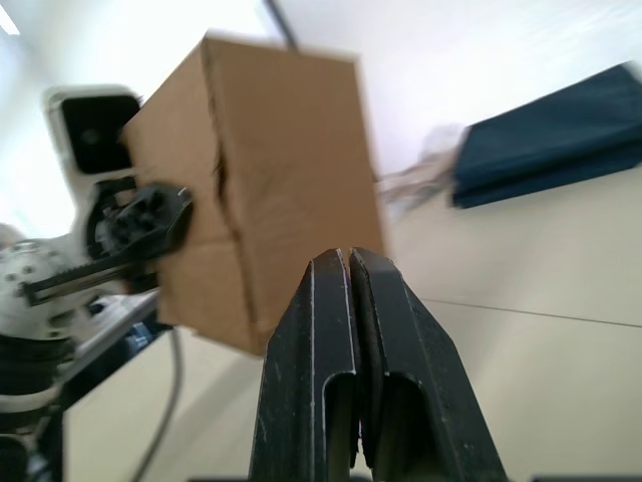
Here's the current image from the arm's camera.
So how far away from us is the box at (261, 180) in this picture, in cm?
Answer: 13.3 cm.
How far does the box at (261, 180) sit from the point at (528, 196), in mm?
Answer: 433 mm.
